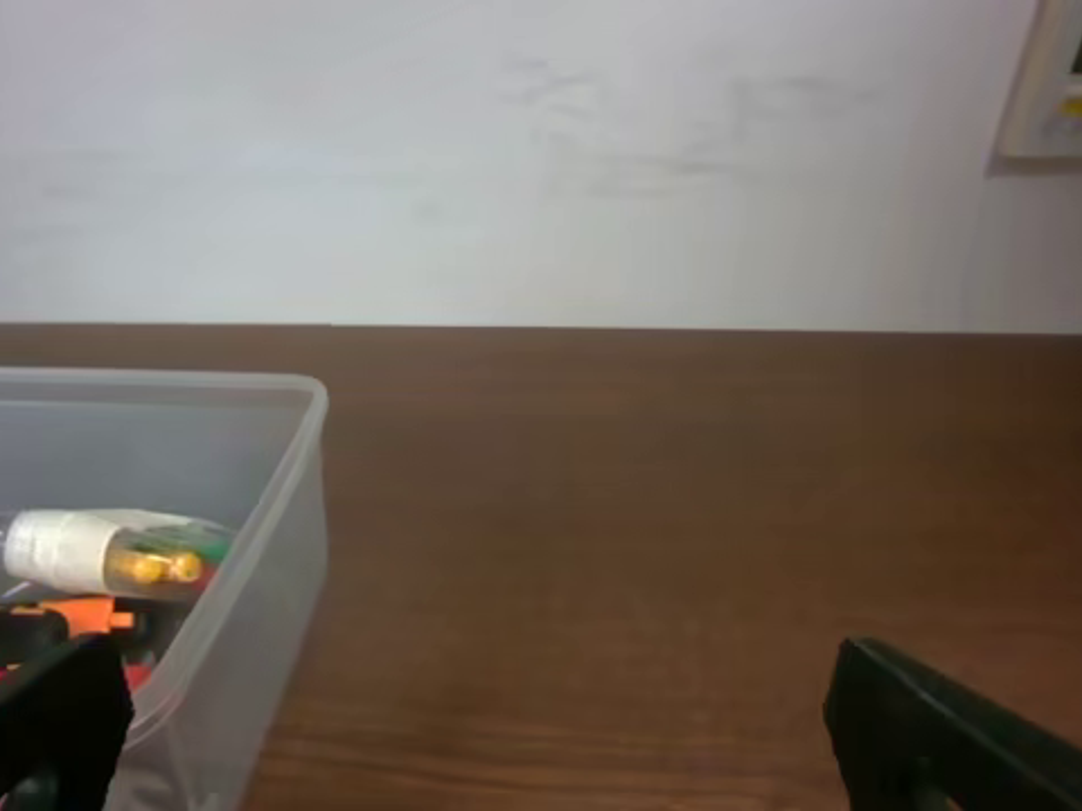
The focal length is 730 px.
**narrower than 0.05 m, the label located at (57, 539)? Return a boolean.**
true

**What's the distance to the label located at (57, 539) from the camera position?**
0.30 m

